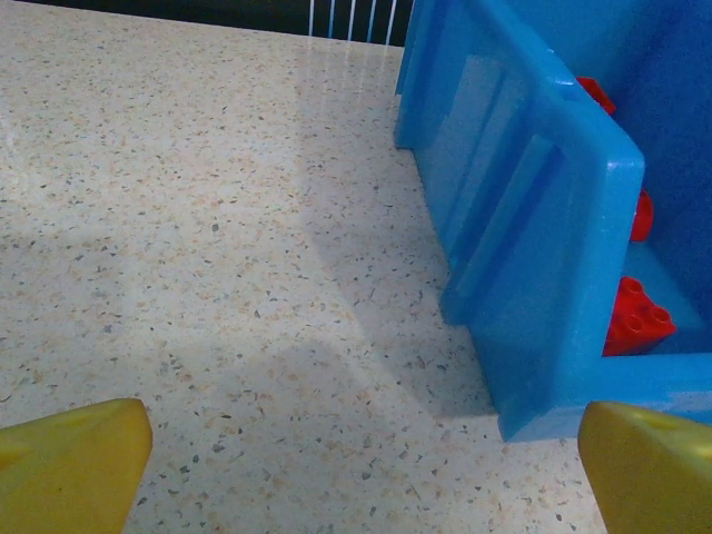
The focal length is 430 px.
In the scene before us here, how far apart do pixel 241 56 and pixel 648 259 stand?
0.32 metres

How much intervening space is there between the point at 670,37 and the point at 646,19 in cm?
2.4

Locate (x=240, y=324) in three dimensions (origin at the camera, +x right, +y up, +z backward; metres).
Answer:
(-0.049, -0.025, -0.185)

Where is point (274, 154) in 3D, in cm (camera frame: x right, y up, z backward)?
(-5.0, 6.9, -26.6)

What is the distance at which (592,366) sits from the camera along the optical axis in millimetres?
117

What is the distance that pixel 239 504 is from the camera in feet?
0.46

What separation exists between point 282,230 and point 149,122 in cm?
12.4

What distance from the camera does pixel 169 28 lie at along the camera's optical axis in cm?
35.7

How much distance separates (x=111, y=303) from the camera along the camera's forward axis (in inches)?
7.23

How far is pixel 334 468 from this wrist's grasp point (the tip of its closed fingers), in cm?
7.1

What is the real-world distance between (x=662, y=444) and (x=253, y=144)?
25.3cm

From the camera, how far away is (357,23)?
0.40 m

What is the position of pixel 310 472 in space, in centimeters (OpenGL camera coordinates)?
(-1.6, -7.2, -15.1)

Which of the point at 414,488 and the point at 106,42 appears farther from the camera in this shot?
the point at 106,42

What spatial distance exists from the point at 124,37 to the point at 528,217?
352 mm

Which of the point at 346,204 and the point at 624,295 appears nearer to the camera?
the point at 624,295

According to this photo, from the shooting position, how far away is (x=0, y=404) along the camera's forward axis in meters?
0.15

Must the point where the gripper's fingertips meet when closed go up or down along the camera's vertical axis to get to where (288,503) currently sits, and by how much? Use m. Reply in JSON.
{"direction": "down", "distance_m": 0.045}

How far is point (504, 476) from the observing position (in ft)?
0.52

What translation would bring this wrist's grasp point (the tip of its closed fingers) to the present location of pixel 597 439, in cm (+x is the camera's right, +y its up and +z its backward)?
(4.7, -0.1, 0.7)

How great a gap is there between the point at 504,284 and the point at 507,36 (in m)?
0.09

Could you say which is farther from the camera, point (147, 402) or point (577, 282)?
point (147, 402)

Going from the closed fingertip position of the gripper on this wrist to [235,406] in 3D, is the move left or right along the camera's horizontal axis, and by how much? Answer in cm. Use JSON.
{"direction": "left", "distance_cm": 4.7}

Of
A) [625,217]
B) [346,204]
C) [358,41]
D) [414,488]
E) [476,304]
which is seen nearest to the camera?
[625,217]

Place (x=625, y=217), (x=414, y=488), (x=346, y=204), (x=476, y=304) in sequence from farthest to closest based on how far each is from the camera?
(x=346, y=204) → (x=476, y=304) → (x=414, y=488) → (x=625, y=217)

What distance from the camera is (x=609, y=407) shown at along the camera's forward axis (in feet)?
0.27

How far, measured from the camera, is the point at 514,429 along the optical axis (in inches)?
5.42
